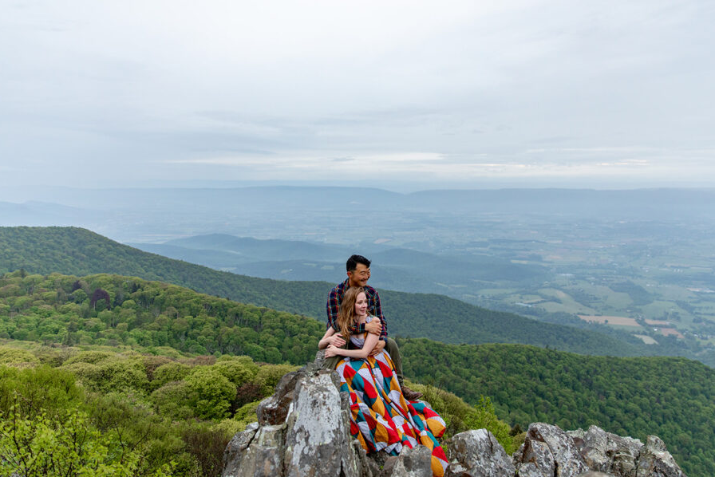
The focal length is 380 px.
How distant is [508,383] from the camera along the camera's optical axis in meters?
78.7

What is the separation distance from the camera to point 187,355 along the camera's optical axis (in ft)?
238

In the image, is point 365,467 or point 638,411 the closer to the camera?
point 365,467

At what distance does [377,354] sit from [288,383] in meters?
3.07

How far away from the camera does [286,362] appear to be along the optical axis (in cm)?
7589

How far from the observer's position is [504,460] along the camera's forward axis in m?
9.38

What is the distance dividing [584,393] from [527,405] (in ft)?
54.7

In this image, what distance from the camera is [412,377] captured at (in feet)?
256

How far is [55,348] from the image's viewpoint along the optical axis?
5628cm

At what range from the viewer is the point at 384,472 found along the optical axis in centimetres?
837

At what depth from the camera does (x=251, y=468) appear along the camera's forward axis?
8.17m

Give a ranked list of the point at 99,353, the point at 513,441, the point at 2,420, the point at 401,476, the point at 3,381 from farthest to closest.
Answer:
the point at 99,353 > the point at 513,441 > the point at 3,381 > the point at 2,420 > the point at 401,476

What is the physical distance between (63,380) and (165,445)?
6.20 metres

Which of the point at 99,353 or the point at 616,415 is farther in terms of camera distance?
the point at 616,415

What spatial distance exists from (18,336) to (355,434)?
89525 millimetres

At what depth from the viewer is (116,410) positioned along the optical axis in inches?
890

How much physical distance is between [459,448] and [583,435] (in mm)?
5713

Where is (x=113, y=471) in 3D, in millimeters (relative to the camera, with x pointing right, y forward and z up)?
(-7112, 11415, -6864)

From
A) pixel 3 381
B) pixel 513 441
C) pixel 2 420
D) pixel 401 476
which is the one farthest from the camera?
pixel 513 441

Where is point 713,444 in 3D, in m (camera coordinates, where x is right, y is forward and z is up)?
(66.07, 69.87, -38.49)

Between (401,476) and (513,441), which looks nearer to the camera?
(401,476)

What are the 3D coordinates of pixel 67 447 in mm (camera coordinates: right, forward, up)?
(-9268, 12524, -6749)

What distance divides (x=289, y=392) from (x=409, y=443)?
11.2 feet
